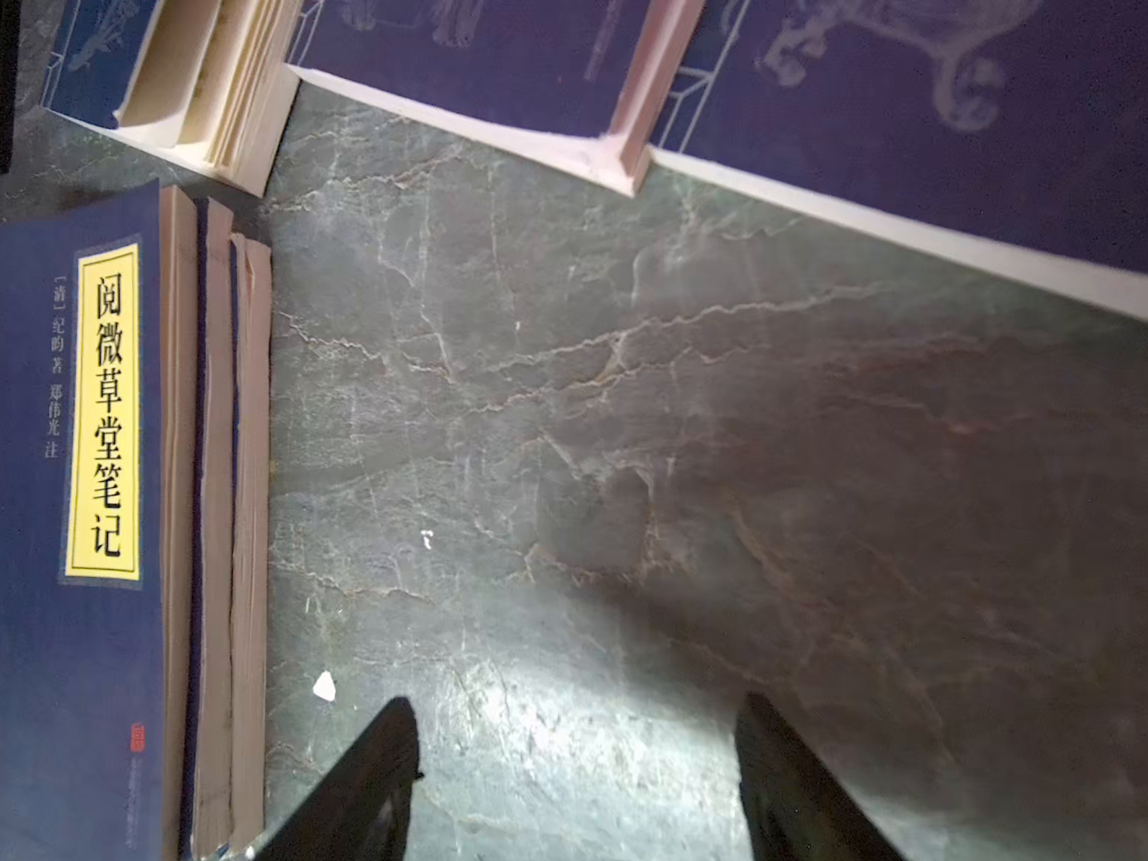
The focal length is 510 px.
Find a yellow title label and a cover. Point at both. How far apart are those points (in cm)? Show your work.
Yellow title label: pixel (103, 536), depth ≈ 15.5 cm
Cover: pixel (13, 692), depth ≈ 16.8 cm
Difference across the image ≈ 6.7 cm
Depth difference = 16.8 - 15.5 = 1.3 cm
Straight-line distance = sqrt(difference across the image^2 + depth difference^2) = sqrt(6.7^2 + 1.3^2) = 6.8 cm
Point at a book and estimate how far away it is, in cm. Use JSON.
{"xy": [544, 79], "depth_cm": 12.4}
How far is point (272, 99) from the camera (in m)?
0.176
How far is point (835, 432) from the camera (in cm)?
11.6
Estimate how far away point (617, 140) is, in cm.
11.8
